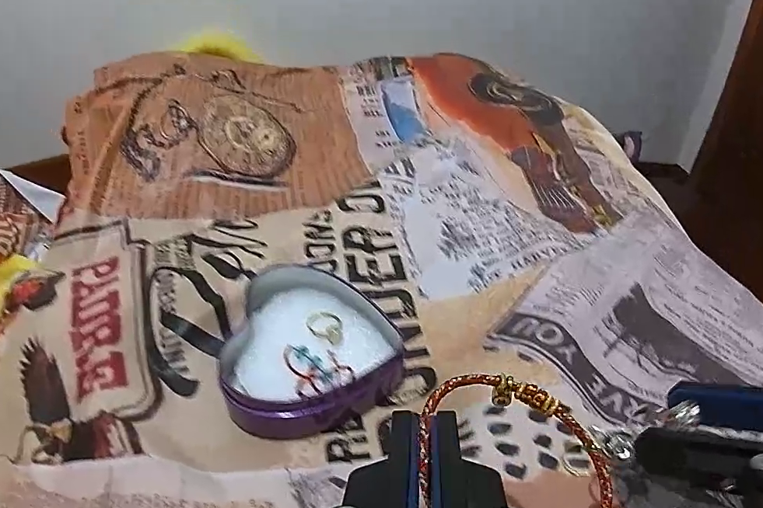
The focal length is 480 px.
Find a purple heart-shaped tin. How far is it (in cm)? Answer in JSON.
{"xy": [314, 408], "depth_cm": 22.9}
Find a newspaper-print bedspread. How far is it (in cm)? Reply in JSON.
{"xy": [582, 288], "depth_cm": 30.8}
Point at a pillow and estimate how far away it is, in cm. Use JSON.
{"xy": [240, 133], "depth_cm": 52.2}
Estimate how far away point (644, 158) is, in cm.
202.1
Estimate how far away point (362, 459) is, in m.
0.237
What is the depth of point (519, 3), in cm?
133.5
